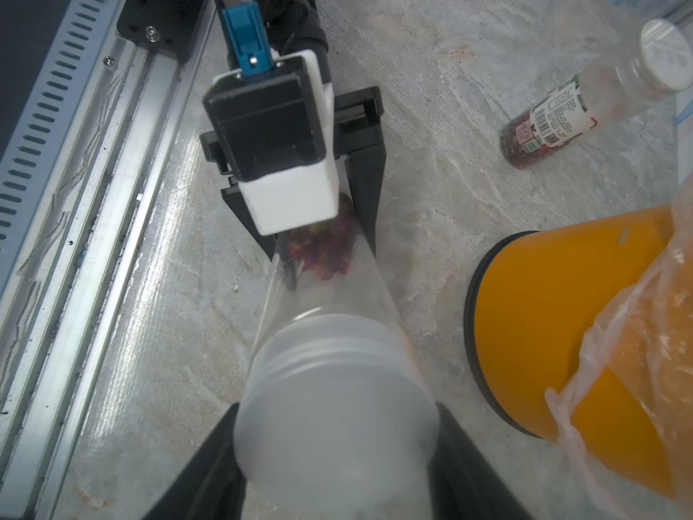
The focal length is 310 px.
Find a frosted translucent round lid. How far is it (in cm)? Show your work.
Position in the image: (666, 52)
Edges: (647, 21), (687, 87)
Size in the image = √((687 - 647)² + (87 - 21)²) = 77 px
Actual size ≈ 6.3 cm
Distance from the camera = focal length × actual size / size in the image = 310 × 6.3 / 77 = 25.4 cm
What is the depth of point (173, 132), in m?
0.324
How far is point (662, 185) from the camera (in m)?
0.492
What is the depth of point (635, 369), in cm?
18.9
